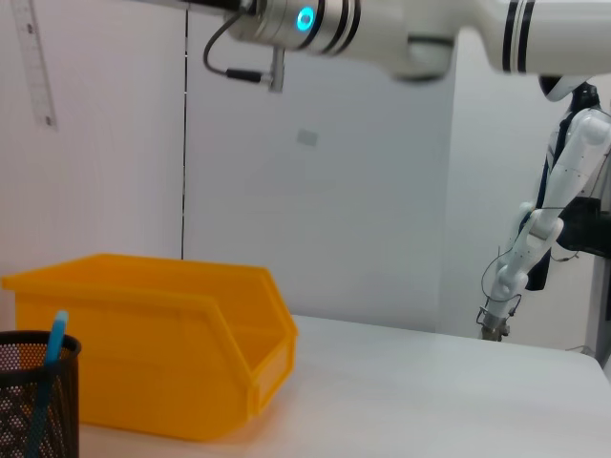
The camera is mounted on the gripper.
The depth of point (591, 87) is 1.9 metres.
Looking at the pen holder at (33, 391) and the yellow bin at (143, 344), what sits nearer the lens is the pen holder.
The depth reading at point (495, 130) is 2.3 metres.
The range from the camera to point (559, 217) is 1.9 metres.
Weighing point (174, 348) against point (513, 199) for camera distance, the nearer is point (174, 348).
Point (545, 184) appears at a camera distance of 2.1 metres.
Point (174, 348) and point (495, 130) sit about 2.1 metres from each other.
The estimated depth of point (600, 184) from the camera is 2.0 metres.
